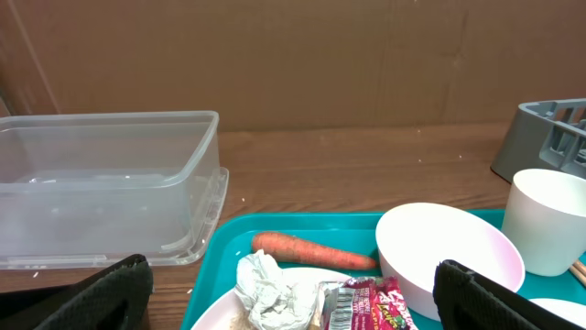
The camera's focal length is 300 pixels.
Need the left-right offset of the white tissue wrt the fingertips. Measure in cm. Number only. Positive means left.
1.2

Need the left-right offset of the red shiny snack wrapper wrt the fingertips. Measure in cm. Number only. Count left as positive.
-5.1

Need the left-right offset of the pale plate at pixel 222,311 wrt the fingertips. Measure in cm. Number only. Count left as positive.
5.9

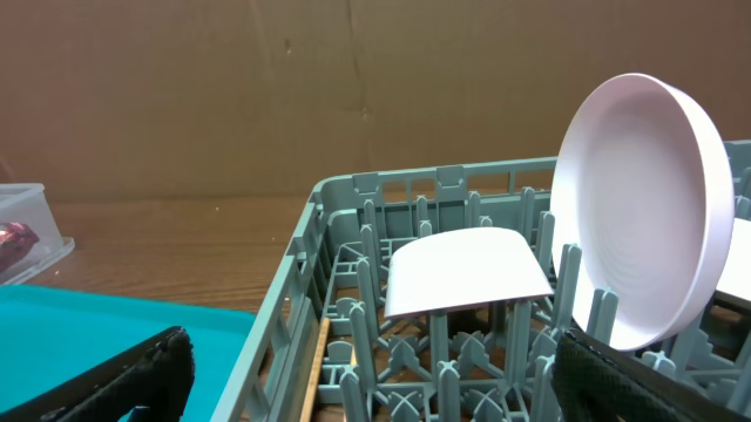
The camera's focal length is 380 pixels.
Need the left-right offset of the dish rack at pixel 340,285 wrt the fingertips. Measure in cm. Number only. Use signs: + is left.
3.6

